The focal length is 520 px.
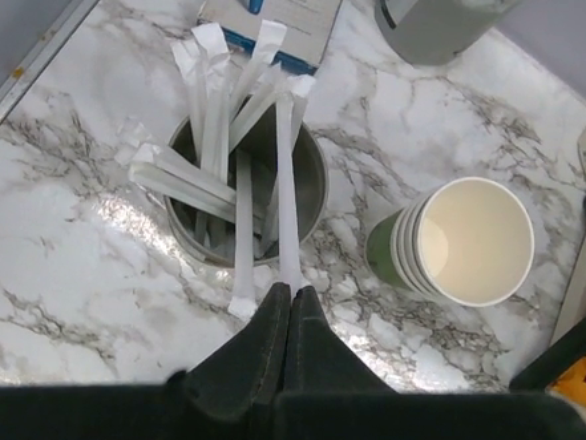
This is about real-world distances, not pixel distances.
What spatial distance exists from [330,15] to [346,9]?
50 mm

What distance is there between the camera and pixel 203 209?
0.32m

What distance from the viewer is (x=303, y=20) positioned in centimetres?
47.5

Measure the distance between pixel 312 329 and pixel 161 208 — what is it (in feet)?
1.25

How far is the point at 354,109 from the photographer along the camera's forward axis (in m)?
0.51

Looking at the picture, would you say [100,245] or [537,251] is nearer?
[100,245]

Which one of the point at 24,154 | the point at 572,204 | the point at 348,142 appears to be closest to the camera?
the point at 24,154

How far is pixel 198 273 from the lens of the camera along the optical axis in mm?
465

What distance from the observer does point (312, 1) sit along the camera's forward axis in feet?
1.57

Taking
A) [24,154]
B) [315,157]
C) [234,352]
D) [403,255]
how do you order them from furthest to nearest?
[24,154]
[403,255]
[315,157]
[234,352]

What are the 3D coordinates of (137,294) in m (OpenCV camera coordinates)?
(-0.134, 0.064, 0.453)

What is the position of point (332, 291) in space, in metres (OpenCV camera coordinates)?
(0.038, 0.068, 0.488)

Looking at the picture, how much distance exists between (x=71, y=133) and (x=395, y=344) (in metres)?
0.35

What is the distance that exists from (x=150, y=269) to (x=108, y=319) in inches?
2.15

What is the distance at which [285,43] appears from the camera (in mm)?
469

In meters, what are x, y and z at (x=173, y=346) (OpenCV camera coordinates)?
(-0.103, 0.110, 0.454)

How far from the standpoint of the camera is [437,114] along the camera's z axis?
20.90 inches

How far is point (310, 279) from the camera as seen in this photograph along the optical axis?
1.592ft

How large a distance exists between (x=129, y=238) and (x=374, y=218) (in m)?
0.23

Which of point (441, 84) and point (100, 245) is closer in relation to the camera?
point (100, 245)

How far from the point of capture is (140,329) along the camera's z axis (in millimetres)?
450

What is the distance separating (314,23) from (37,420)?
19.10 inches

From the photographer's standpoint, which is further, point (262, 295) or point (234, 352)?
point (262, 295)
